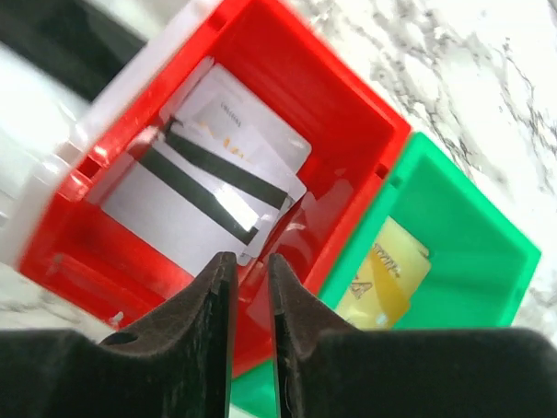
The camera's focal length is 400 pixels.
What depth does the camera see pixel (388, 24) at? Tell me briefly. Answer: Estimated at 324 mm.
For pixel (49, 47) and pixel (504, 134), which is farther from the camera? Answer in a sentence. Answer: Pixel (504, 134) is farther.
Is pixel (268, 198) further back in the scene than pixel (285, 320)? Answer: Yes
Find the real distance, not the image one, between pixel (388, 24) and pixel (328, 214). Answer in a sentence. Answer: I get 193 mm.
What's the range from the camera to pixel (328, 214)? Answer in a sentence. Answer: It's roughly 223 mm from the lens.
